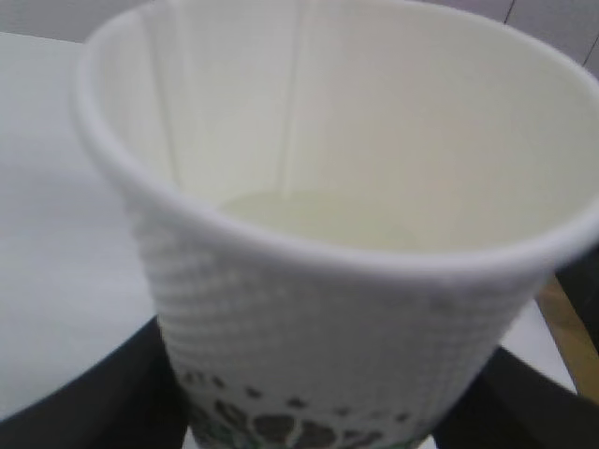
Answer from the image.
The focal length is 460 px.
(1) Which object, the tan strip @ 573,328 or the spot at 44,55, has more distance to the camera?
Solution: spot at 44,55
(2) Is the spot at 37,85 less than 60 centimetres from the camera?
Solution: yes
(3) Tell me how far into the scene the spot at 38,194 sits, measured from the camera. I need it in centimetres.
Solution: 23.9
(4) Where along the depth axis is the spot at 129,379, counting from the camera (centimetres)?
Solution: 7.2
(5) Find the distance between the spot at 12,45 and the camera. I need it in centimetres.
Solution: 33.8
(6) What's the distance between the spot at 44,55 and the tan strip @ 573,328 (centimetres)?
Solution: 36.7
